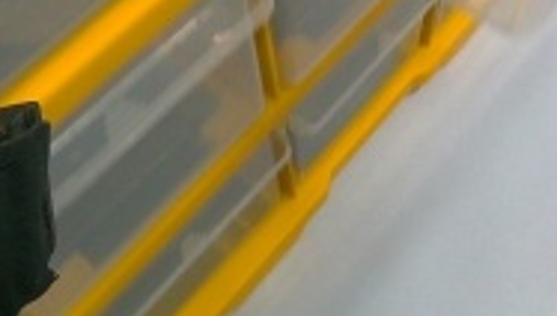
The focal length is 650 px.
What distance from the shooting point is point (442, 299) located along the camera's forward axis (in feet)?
1.080

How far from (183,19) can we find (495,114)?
10.02 inches

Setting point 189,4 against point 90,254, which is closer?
point 189,4

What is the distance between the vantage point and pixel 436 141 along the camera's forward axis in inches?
14.48

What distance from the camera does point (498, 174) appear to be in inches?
14.03

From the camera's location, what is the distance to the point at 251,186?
262 mm

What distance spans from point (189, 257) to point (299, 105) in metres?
0.074

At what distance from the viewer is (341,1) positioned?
24.1 cm

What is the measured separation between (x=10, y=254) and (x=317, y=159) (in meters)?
0.264

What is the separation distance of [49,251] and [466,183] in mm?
296

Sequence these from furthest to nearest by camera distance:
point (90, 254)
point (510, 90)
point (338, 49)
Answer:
point (510, 90) > point (338, 49) > point (90, 254)

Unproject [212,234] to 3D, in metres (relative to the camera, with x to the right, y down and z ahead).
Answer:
(-0.025, 0.030, 0.258)

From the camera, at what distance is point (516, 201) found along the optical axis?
34.9 cm

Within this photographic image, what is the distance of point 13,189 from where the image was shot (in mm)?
82

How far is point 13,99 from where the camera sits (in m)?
0.149

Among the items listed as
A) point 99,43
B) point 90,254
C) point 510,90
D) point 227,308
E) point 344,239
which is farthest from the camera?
point 510,90

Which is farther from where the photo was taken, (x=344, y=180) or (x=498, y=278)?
(x=344, y=180)

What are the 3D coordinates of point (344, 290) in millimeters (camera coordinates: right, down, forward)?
(34, 67, 335)

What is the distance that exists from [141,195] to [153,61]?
0.060 m

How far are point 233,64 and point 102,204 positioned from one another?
0.199 ft

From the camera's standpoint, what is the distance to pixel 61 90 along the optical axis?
15.1 centimetres

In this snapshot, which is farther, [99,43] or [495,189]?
[495,189]

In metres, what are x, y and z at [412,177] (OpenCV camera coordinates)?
(0.075, 0.010, 0.360)
